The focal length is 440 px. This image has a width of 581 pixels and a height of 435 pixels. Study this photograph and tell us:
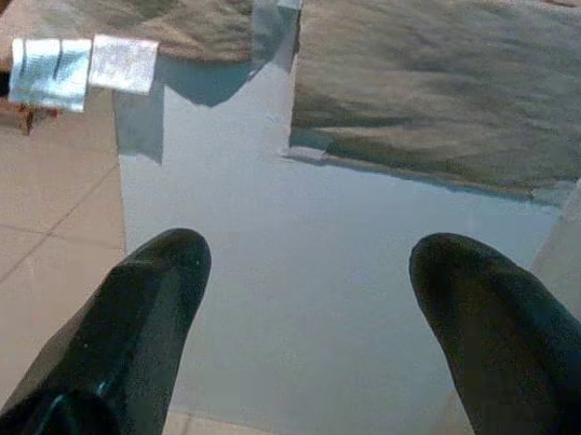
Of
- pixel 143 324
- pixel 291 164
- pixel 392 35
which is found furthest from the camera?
pixel 291 164

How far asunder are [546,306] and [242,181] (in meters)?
0.491

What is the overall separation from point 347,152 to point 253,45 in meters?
0.156

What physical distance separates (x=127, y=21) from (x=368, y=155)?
0.951 feet

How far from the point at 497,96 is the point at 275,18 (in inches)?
9.16

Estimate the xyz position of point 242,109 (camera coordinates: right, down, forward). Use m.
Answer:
(-0.055, -0.121, 0.493)

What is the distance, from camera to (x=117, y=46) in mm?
438

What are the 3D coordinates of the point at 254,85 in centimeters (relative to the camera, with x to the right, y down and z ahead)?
(-4.0, -14.3, 47.6)

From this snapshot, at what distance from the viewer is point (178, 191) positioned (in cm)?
56.5

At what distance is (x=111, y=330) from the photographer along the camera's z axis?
6.3cm

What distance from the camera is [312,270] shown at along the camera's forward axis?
61.6cm

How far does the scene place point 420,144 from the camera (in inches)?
18.94

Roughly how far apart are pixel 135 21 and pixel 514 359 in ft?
1.518

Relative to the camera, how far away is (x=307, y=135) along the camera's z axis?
49.7 cm

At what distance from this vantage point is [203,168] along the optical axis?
1.778 feet

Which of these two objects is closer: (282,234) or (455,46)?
(455,46)

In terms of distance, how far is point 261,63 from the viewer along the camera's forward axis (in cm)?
46.2

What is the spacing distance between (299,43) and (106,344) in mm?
406

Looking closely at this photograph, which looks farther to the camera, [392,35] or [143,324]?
[392,35]

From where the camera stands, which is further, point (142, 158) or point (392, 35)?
point (142, 158)

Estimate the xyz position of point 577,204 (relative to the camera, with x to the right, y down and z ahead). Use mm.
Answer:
(328, -15, 513)

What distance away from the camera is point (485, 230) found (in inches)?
21.66

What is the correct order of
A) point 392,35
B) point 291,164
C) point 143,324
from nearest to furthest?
point 143,324
point 392,35
point 291,164
